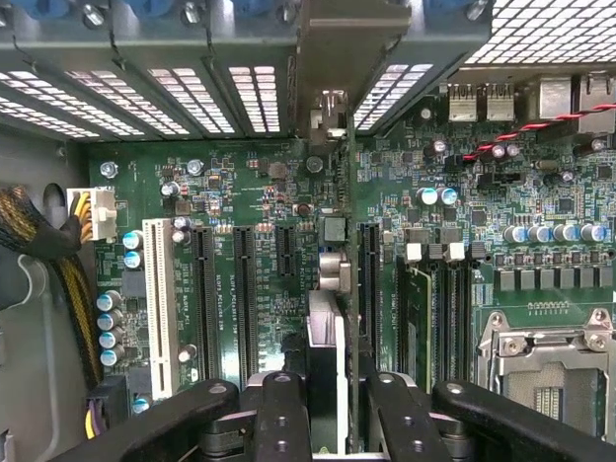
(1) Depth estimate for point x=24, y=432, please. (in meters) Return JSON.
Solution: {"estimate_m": 0.15}
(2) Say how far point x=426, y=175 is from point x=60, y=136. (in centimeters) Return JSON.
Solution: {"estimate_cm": 17}
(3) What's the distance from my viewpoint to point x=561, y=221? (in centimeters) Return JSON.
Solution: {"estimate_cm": 20}
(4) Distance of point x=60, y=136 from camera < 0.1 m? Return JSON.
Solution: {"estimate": false}
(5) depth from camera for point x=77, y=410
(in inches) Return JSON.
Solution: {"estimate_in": 7}
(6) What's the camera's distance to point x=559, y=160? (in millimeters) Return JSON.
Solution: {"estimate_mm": 198}
